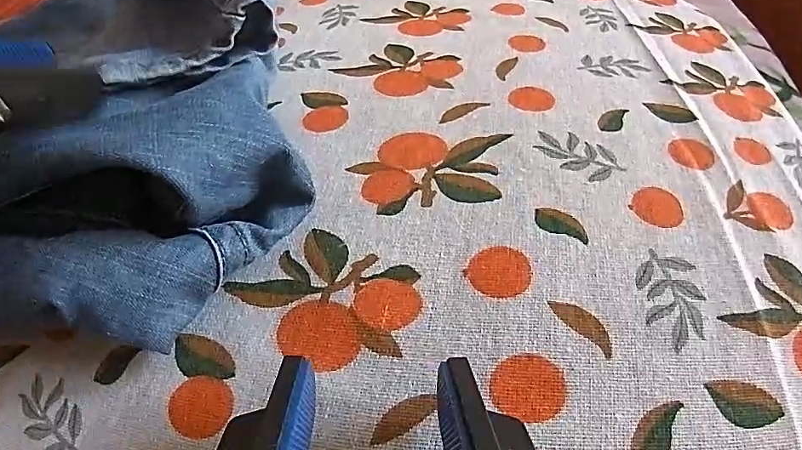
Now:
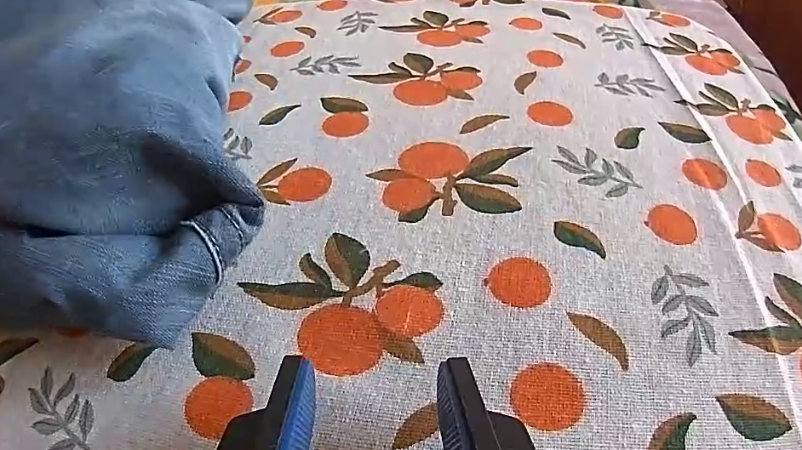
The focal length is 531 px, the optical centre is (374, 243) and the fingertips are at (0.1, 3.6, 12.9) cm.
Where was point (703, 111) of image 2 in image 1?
[690, 90]
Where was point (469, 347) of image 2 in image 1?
[448, 340]
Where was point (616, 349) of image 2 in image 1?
[599, 337]
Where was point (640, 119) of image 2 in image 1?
[624, 101]
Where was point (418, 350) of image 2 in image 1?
[396, 345]
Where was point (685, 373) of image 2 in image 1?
[672, 360]
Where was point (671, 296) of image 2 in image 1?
[656, 281]
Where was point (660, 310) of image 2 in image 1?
[645, 296]
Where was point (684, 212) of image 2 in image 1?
[670, 193]
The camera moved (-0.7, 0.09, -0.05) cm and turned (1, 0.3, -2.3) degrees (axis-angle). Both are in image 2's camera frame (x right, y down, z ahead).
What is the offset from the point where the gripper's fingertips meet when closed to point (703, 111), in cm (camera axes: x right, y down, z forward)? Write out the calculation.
Match in image 1: (690, 90)
Lens distortion: too large to triangulate
Estimated depth ≈ 19.3 cm
Right of the camera ≈ 14.3 cm
Down from the camera ≈ -5.8 cm
From the fingertips = (right, down, depth) − fingertips = (14.3, -5.8, 19.3) − (0.1, 3.6, 12.9) = (14.2, -9.4, 6.4) cm
If I closed now, would that point be between the fingertips? no
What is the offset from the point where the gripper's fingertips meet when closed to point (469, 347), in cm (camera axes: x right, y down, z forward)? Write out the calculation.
Match in image 1: (448, 340)
Lens distortion: small
With the camera's turn undone = (448, 340) rotated by (-1, -0.3, 2.3) degrees = (441, 352)
Disparity in x = 441 − 469 = -28 px
Pixels from centre = 441 − 374 = 67 px
Depth = (focal length × move right − pixels from centre × move ahead) ÷ disparity = (531 × (-0.7) − 67 × (-0.05)) ÷ (-28) = (-371.7 − (-3.35)) ÷ (-28) = -368.35 ÷ (-28) = 13.2 cm
Right of the camera = (x − centre x) × depth ÷ focal length = (469 − 374) × 13.2 ÷ 531 = 2.4 cm
Down from the camera = (y − centre y) × depth ÷ focal length = (347 − 243) × 13.2 ÷ 531 = 2.6 cm
From the fingertips = (right, down, depth) − fingertips = (2.4, 2.6, 13.2) − (0.1, 3.6, 12.9) = (2.3, -1.0, 0.3) cm
If I closed now, would that point be between the fingertips? maybe
